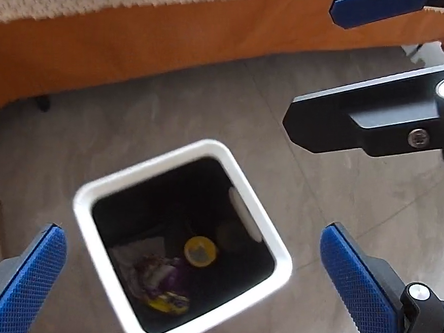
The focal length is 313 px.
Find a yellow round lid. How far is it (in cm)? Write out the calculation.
Location: (200, 250)
Endpoints: (189, 263), (211, 240)
Size in the image = sqrt((211 - 189)^2 + (263 - 240)^2) = 32 px
Physical size: about 5.7 cm
Depth = focal length * physical size / size in the image = 313 * 5.7 / 32 = 55.8 cm
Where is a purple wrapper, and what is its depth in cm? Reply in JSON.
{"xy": [162, 275], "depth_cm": 49.8}
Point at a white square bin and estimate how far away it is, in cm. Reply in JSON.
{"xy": [150, 166], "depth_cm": 37.7}
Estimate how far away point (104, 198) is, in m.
0.361
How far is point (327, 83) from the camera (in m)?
0.914
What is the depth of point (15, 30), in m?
0.412
